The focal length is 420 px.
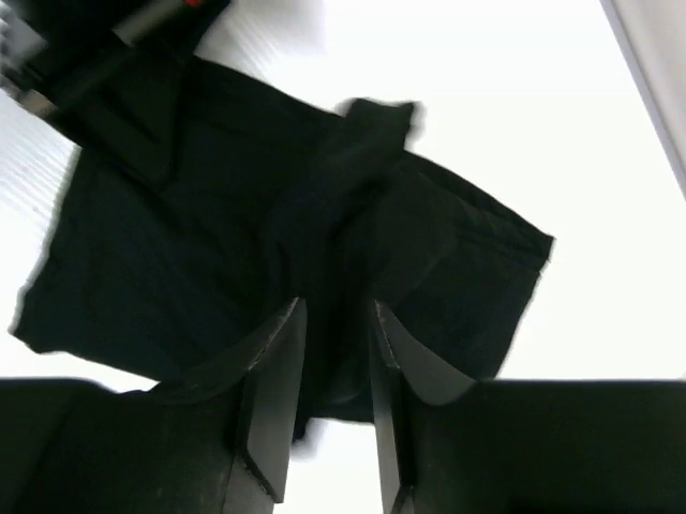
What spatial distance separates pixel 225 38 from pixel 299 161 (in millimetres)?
85

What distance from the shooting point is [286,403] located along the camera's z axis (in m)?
0.11

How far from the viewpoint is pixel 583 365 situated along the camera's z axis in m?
0.42

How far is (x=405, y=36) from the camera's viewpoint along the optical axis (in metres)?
0.29

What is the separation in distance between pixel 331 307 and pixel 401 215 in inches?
3.21

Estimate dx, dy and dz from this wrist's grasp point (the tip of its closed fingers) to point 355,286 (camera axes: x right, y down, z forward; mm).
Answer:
(8, 4, 149)

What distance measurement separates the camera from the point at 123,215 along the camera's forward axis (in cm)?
24.3

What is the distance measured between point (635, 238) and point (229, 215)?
38.6 cm

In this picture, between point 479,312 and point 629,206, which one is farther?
point 629,206

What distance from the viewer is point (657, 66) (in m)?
0.38

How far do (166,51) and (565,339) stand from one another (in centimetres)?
40.5

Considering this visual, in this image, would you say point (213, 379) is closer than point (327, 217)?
Yes

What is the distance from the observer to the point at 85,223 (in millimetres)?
237

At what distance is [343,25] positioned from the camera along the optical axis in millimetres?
276

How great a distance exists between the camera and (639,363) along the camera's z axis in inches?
17.84

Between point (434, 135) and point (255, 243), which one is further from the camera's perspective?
point (434, 135)

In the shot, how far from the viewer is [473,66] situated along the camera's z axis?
0.32 meters

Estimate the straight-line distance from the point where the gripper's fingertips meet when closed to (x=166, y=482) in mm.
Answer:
103

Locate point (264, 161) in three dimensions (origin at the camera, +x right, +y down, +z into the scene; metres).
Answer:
(-0.057, -0.060, 0.270)

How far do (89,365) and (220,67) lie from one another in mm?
202

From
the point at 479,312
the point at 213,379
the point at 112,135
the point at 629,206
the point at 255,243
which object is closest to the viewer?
the point at 213,379

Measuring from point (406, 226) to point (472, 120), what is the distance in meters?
0.10

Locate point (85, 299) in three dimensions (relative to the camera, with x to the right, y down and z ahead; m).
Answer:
(-0.157, 0.027, 0.245)

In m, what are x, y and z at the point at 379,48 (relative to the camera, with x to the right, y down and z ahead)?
(0.019, -0.141, 0.288)

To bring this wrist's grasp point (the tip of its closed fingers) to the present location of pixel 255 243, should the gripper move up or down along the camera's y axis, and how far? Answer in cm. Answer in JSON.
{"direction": "up", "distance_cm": 2.6}

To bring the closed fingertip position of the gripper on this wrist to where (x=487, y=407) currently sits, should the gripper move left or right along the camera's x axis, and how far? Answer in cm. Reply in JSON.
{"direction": "right", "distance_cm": 1.6}

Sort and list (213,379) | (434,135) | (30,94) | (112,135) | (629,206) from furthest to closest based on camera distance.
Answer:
(629,206), (434,135), (112,135), (30,94), (213,379)
